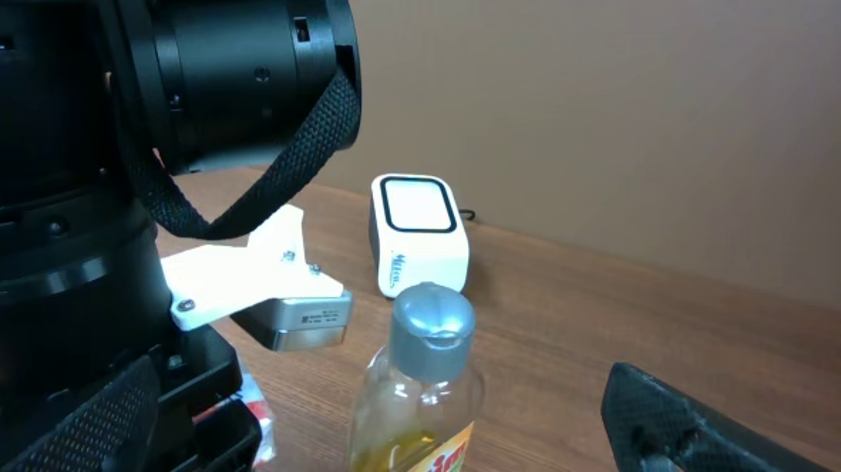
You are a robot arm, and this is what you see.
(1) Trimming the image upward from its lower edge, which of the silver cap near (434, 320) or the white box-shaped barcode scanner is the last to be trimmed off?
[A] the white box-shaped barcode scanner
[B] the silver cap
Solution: [A]
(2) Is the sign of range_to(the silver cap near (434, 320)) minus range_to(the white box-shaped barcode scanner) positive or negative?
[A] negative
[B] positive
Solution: [A]
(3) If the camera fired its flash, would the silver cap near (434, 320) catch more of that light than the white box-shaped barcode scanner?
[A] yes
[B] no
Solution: [A]
